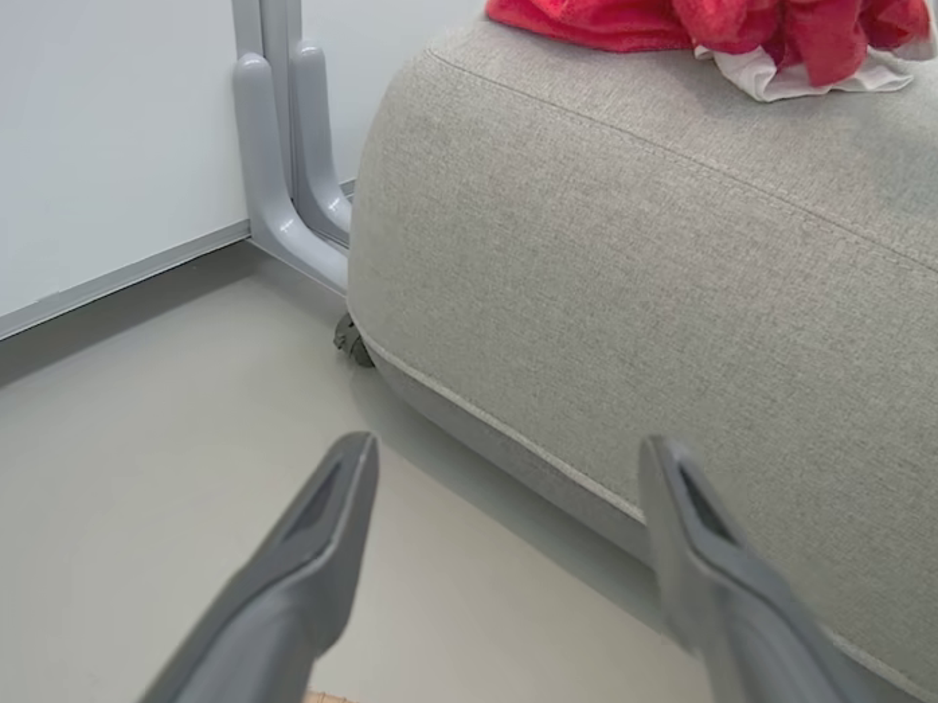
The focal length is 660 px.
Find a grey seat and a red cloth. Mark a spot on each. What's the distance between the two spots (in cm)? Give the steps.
Grey seat: at (898, 291), depth ≈ 30.5 cm
Red cloth: at (815, 8), depth ≈ 32.7 cm
Gap across the image ≈ 15.1 cm
Depth gap = 32.7 - 30.5 = 2.2 cm
Straight-line distance = √(gap across the image² + depth gap²) = √(15.1² + 2.2²) = 15.3 cm
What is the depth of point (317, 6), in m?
0.624
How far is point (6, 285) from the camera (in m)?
0.518
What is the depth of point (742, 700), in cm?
7.1
